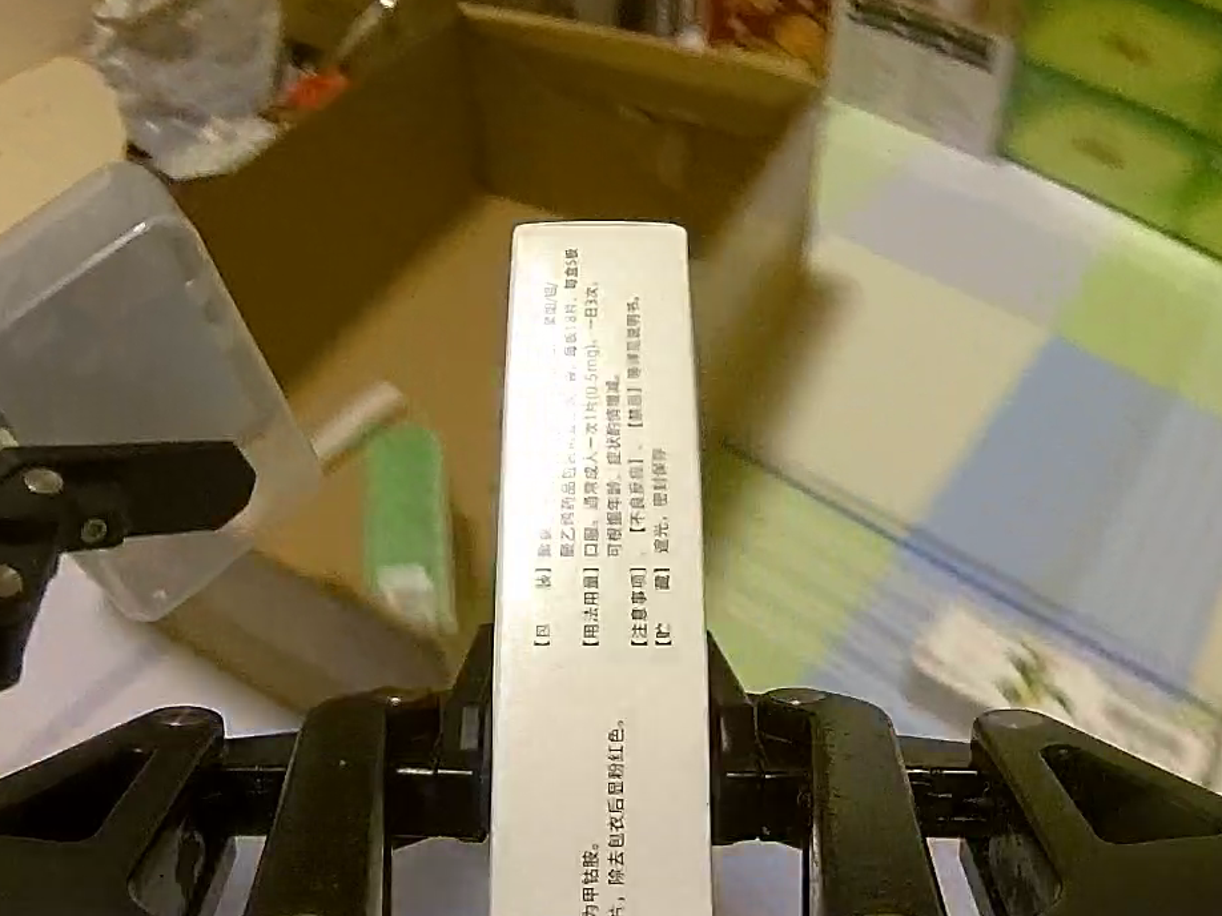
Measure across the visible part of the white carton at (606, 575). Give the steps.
Real span ≈ 2.1 cm
Edge pixels: (498, 575), (702, 575)
Span in pixels = 702 - 498 = 204 px
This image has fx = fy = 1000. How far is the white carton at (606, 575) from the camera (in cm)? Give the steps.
Distance from the camera = focal length * real span / span in pixels = 1000 * 2.1 / 204 = 10.3 cm
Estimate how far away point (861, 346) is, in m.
0.50
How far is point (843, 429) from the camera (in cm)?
46.4
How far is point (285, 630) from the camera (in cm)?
29.6
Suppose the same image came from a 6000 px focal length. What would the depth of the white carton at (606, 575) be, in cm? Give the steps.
Distance from the camera = focal length * real span / span in pixels = 6000 * 2.1 / 204 = 61.8 cm
